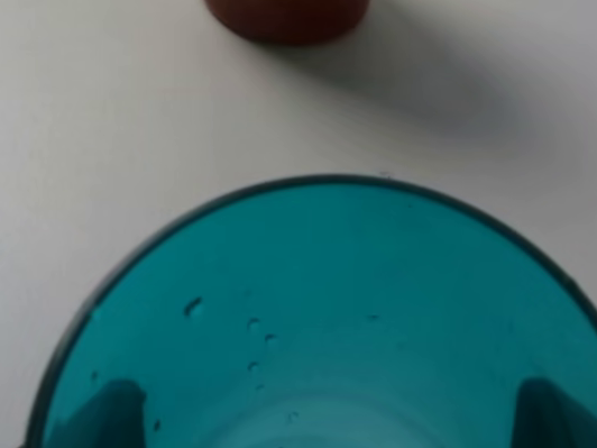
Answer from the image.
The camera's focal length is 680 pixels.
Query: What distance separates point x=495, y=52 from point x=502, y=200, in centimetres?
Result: That's roughly 7.6 centimetres.
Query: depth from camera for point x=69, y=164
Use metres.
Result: Somewhere near 0.215 metres.
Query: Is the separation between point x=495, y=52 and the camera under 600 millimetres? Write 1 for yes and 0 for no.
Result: 1
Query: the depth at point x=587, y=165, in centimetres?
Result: Approximately 25.0 centimetres.
